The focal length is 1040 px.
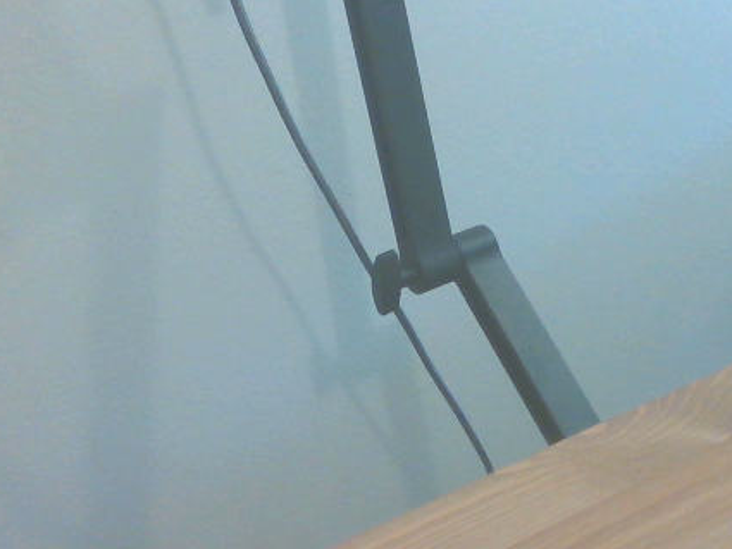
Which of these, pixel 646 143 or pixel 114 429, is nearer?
pixel 114 429

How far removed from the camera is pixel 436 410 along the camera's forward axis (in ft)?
2.795

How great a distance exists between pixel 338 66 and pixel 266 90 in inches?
2.92

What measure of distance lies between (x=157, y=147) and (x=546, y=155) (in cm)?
30.5

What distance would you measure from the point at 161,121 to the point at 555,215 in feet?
1.082

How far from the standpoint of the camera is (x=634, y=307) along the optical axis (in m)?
0.906

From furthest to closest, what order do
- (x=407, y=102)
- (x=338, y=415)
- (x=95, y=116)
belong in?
1. (x=338, y=415)
2. (x=95, y=116)
3. (x=407, y=102)

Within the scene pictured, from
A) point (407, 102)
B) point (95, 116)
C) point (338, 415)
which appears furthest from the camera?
point (338, 415)

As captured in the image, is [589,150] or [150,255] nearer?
[150,255]

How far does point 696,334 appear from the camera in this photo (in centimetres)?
95.1

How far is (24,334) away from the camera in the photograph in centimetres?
67.1

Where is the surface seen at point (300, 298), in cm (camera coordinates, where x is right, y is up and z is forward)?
(-4.8, -1.8, 75.9)

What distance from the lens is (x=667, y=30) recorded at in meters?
0.822

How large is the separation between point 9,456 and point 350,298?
0.869ft

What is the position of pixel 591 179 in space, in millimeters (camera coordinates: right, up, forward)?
(179, 75, 839)

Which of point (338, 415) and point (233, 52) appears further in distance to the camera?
point (338, 415)

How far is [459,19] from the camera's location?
73.8 cm

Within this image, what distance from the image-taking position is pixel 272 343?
2.493ft

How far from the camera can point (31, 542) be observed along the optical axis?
28.32 inches

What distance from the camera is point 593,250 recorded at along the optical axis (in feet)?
2.836

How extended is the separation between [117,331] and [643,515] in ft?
1.310

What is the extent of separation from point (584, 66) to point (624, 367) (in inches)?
10.93

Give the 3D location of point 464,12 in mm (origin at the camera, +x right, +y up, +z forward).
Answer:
(68, 181, 737)
